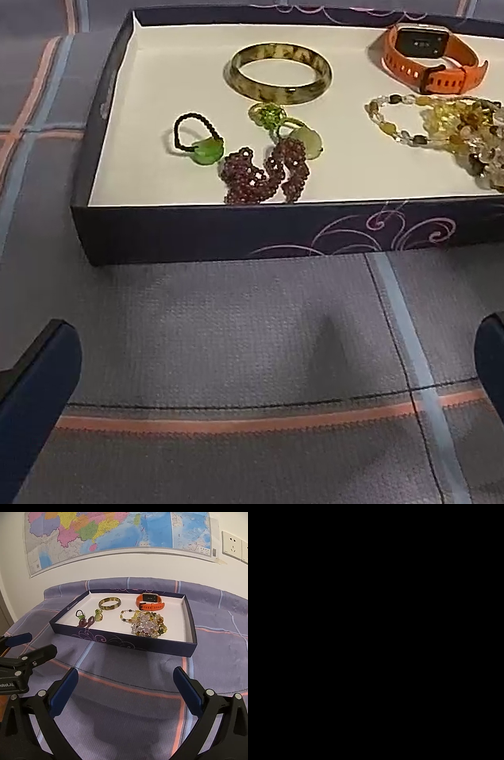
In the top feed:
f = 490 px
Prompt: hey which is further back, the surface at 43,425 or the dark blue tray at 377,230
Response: The dark blue tray at 377,230 lies farther out.

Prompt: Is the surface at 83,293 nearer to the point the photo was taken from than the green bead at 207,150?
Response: yes

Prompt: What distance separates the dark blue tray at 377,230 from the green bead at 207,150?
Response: Around 9.0 cm.

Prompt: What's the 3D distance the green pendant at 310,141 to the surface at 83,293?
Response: Approximately 12.7 cm.

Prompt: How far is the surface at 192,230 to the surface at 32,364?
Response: Somewhere around 9.5 cm.

